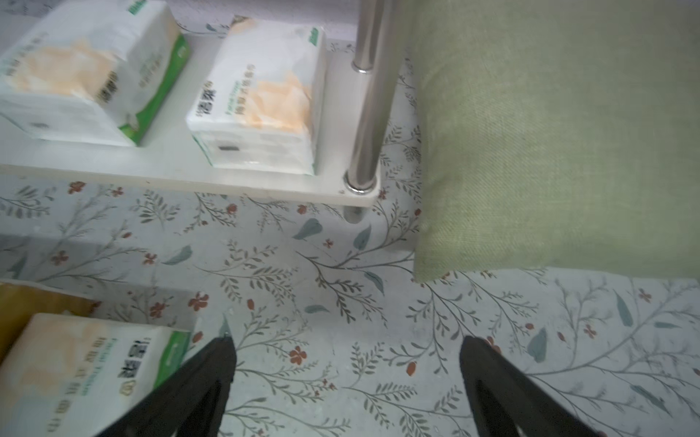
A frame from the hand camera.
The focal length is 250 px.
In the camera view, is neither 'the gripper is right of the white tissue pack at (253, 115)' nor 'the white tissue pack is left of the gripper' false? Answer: Yes
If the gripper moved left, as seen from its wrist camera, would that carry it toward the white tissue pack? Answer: Yes
